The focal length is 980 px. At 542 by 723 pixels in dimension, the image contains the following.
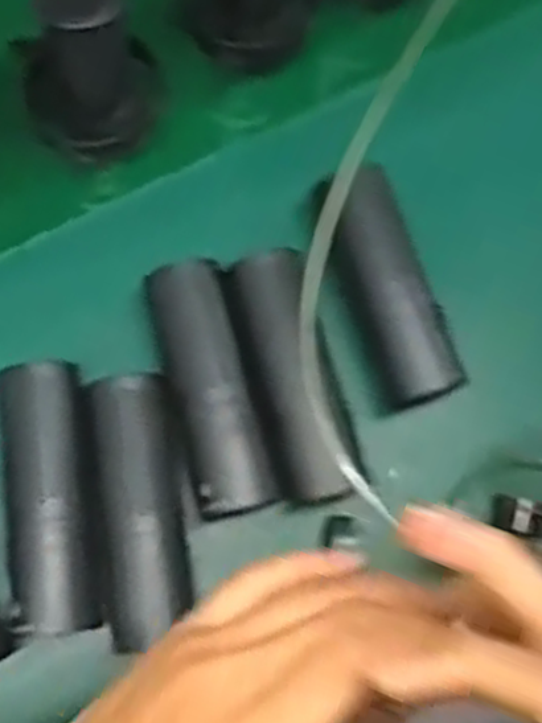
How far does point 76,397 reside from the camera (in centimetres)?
62.1

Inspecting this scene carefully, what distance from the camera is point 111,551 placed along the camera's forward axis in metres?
0.60

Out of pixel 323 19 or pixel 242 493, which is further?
pixel 323 19

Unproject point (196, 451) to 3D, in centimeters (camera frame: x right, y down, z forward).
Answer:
(-4.8, 5.6, 62.3)

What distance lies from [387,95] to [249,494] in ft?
0.86

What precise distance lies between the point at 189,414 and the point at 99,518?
0.09m

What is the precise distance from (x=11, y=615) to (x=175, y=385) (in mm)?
169

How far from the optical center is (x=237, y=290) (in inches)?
25.64

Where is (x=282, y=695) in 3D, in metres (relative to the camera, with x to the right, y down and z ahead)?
(0.002, 0.088, 0.273)

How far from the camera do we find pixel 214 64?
718mm

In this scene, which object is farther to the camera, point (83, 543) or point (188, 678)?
point (83, 543)

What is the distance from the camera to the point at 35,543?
599mm

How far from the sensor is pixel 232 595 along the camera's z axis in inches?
12.66

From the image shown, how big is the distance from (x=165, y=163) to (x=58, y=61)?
0.372 ft

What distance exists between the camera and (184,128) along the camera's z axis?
0.73 metres

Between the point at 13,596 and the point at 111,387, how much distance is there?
0.14 meters

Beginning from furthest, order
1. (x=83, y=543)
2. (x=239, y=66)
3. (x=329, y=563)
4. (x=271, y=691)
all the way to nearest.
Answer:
1. (x=239, y=66)
2. (x=83, y=543)
3. (x=329, y=563)
4. (x=271, y=691)

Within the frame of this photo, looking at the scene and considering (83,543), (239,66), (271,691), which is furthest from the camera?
(239,66)

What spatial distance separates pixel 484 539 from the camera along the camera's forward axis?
0.28 metres

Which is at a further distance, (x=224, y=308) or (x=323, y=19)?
(x=323, y=19)

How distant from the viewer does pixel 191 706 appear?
28.2 cm

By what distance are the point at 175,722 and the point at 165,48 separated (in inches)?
21.87

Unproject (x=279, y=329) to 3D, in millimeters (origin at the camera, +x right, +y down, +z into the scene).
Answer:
(5, -21, 647)
